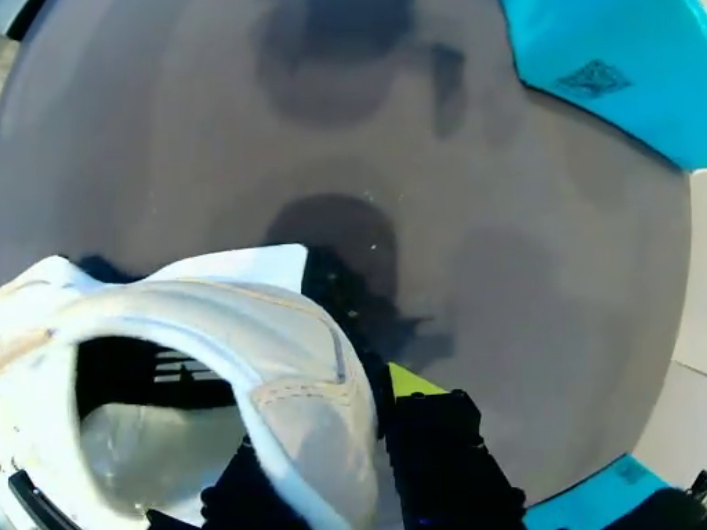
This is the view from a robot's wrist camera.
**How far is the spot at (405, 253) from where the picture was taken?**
0.154 metres

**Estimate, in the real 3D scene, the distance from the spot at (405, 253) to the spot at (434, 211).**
0.028 metres

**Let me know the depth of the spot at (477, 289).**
0.159 metres

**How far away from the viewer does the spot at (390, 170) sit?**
0.148 metres

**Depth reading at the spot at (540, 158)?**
0.152 metres

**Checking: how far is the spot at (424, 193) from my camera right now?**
0.151 metres

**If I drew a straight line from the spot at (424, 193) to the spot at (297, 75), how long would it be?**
0.100 metres

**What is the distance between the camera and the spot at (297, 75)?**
0.138 metres

